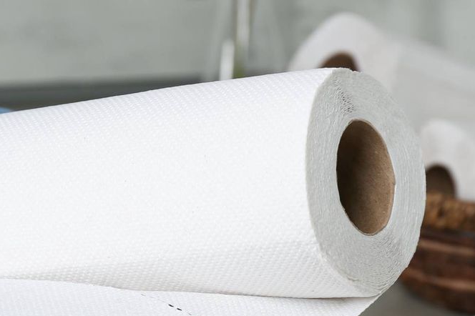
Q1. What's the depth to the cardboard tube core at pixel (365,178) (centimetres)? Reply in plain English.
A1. The cardboard tube core at pixel (365,178) appears at a camera distance of 57.3 cm.

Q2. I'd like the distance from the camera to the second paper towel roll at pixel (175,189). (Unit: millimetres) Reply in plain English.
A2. Looking through the camera, the second paper towel roll at pixel (175,189) is about 544 mm away.

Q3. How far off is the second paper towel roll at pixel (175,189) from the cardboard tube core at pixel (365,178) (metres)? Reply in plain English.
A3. The Euclidean distance from the cardboard tube core at pixel (365,178) to the second paper towel roll at pixel (175,189) measures 0.086 m.

